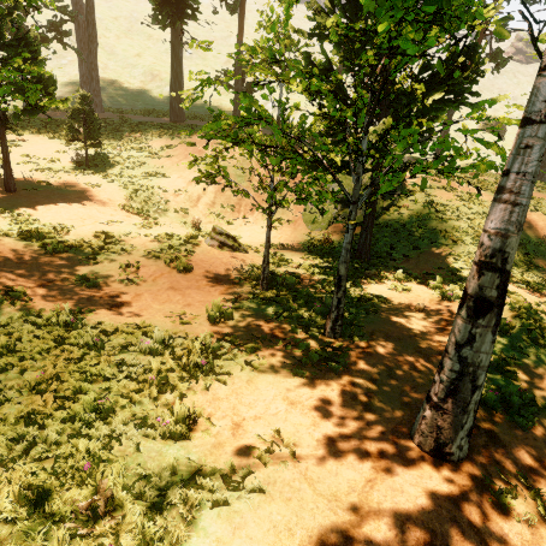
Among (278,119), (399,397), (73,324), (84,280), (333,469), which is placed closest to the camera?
(333,469)

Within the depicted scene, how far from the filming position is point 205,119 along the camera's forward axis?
33.9m

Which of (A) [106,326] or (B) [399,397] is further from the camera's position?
(A) [106,326]

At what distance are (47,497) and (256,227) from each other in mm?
16871

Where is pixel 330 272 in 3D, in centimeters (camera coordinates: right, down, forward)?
(212, 3, 1418)

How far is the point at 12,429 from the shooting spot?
510 cm

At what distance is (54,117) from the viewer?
29.2m

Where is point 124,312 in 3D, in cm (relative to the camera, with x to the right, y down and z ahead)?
(-373, 102, 969)

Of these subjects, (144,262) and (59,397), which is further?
(144,262)

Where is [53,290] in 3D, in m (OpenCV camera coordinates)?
(-5.72, 0.49, 10.10)

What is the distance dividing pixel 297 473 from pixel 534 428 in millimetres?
4691

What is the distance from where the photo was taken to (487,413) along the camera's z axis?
22.6 ft

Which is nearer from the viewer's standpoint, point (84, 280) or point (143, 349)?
point (143, 349)

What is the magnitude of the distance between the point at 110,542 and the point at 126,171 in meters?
19.9

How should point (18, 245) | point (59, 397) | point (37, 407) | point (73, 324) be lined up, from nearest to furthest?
1. point (37, 407)
2. point (59, 397)
3. point (73, 324)
4. point (18, 245)

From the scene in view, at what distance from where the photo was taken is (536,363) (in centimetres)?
856

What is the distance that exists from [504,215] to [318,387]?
13.7 feet

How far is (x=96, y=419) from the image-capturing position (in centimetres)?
562

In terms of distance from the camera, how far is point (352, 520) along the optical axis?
4442 mm

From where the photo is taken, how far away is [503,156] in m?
7.49

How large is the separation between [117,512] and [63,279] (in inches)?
322

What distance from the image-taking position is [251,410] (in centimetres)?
625

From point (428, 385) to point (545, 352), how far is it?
3.75m
